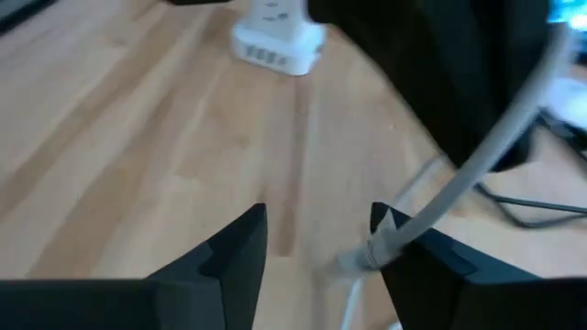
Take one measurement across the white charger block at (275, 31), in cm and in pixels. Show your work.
Actual size ≈ 8.7 cm
Endpoints: (240, 20), (321, 46)
Apparent size = √((321 − 240)² + (46 − 20)²) = 85 px
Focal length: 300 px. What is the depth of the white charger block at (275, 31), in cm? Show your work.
Depth = focal length × actual size / apparent size = 300 × 8.7 / 85 = 30.7 cm
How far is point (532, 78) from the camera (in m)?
0.06
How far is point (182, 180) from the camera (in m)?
0.20
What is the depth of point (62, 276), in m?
0.15
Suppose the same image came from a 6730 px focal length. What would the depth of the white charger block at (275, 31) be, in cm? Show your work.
Depth = focal length × actual size / apparent size = 6730 × 8.7 / 85 = 688.8 cm
